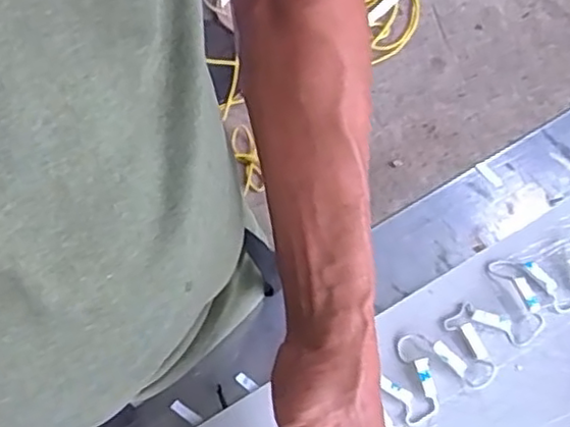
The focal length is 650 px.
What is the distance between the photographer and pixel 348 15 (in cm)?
37.0

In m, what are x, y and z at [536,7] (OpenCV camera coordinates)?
(0.598, -0.493, 1.739)

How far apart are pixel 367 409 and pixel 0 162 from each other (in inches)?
8.84

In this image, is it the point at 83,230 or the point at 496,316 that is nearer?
the point at 83,230

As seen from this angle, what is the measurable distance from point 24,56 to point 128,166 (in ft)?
0.23

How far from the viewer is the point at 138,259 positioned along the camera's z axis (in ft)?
0.91

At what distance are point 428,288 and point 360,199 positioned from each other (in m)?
0.16

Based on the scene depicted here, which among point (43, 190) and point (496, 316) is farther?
point (496, 316)

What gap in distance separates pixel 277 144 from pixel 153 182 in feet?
0.39

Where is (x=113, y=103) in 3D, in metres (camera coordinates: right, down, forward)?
(-0.070, -0.044, 0.263)

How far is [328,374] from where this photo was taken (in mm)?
343

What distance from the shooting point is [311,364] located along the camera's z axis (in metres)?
0.35

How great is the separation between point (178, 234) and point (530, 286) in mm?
313

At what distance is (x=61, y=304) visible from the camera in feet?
0.83

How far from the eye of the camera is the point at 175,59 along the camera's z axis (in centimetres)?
28.6

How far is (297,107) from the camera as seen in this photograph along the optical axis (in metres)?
0.38

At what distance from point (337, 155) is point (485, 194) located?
22.6cm

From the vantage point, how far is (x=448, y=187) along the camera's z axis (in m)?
0.56

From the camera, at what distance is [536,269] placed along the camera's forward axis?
0.51m

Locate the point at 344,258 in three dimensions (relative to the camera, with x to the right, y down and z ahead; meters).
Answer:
(0.030, 0.026, 0.365)
